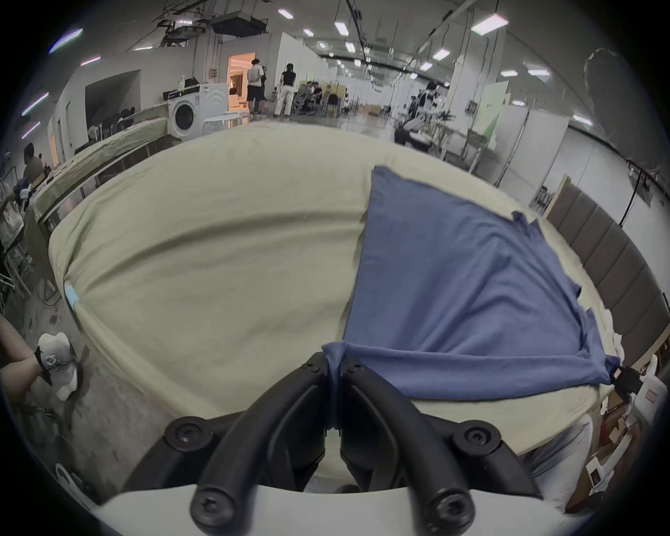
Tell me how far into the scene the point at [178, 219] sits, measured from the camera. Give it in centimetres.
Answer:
20.4 cm
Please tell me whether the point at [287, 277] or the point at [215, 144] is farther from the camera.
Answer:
The point at [215, 144]
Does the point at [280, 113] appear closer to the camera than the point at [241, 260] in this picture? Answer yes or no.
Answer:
No
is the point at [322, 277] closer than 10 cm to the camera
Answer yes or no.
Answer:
No
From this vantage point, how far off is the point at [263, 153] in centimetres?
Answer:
41.9 cm
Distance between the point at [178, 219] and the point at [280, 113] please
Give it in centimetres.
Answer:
628.7 cm
